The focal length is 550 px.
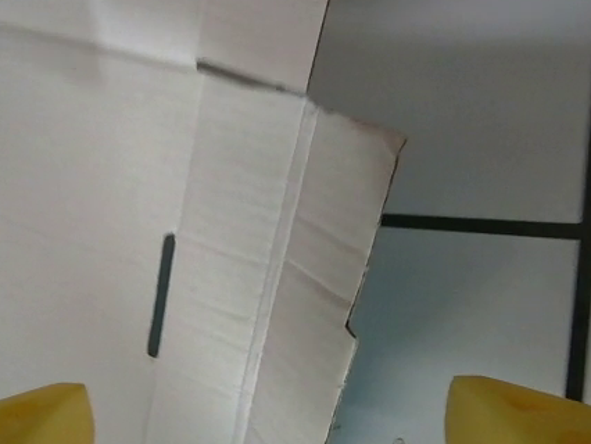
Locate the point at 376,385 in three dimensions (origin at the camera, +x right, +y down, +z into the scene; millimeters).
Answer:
(22, 44, 150)

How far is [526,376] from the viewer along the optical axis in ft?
0.432

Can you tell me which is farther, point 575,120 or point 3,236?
point 3,236

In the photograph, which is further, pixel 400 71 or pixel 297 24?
pixel 400 71

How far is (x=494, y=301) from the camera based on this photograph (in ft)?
0.457

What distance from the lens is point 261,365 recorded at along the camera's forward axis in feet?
0.468

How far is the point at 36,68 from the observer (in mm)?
148

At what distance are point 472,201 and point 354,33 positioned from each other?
2.87 inches

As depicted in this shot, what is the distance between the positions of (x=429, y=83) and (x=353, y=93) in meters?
0.025

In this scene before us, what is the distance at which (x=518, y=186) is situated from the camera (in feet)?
0.469

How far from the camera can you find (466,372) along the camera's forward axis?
5.47 inches

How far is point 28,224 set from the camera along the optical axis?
6.29 inches

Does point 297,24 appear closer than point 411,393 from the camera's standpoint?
Yes

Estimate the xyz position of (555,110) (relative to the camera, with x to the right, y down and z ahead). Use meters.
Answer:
(0.066, -0.028, 0.142)

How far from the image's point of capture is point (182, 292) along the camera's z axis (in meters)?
0.149

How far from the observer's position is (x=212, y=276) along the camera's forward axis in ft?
0.470

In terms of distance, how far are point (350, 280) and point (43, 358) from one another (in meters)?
0.110

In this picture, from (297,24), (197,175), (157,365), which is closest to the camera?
(297,24)

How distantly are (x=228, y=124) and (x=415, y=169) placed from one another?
5.8cm

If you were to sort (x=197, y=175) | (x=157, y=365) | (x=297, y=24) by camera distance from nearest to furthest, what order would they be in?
1. (x=297, y=24)
2. (x=197, y=175)
3. (x=157, y=365)

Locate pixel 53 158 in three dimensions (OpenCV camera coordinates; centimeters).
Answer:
(-7.0, -1.8, 15.2)

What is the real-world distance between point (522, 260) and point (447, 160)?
0.034 meters
